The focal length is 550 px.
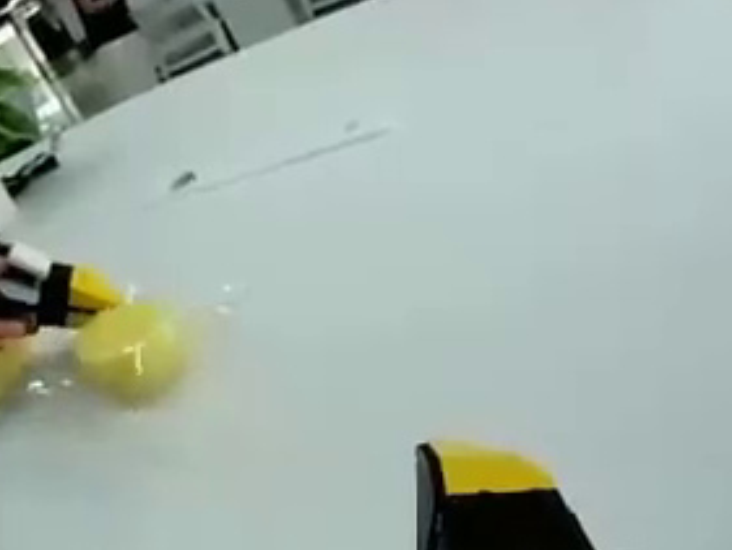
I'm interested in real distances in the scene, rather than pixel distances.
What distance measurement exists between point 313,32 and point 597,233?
0.812 m

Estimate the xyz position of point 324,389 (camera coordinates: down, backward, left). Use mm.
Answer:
(63, -298, 21)

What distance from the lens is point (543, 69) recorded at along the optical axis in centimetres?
49.2

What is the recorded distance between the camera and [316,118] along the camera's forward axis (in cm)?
60.7

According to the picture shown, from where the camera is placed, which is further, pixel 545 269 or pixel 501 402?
pixel 545 269

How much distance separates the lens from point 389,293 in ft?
1.122

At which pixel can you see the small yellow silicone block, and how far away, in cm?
[134, 347], 32.9 cm

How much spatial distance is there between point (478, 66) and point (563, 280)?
34.0 centimetres

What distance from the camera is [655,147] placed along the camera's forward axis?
13.58 inches

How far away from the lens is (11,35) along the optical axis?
3988mm

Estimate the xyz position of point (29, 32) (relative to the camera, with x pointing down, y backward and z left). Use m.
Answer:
(-2.254, -4.018, 3.004)

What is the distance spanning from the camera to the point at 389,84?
60.6 centimetres

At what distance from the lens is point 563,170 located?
1.202 ft

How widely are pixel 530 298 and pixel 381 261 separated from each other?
0.364 feet

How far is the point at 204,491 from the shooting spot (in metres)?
0.265

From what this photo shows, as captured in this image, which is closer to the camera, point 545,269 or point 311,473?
point 311,473

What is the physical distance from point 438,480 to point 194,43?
11.983 feet

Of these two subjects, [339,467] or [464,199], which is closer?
[339,467]
